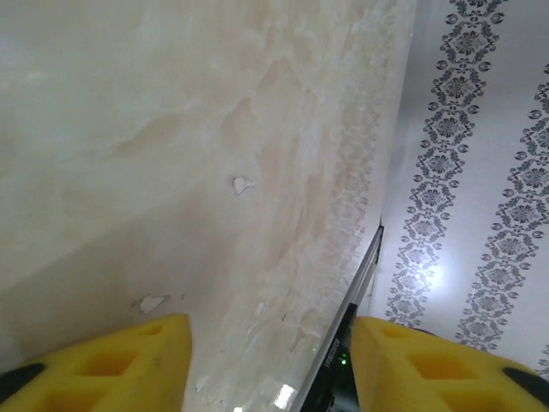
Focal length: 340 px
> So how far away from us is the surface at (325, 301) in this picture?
about 30.7 cm
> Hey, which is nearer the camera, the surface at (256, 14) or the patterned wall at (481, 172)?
the surface at (256, 14)
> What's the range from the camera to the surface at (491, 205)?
about 53.7 cm
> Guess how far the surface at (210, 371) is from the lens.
about 13.5 cm
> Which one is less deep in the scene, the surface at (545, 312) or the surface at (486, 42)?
the surface at (486, 42)
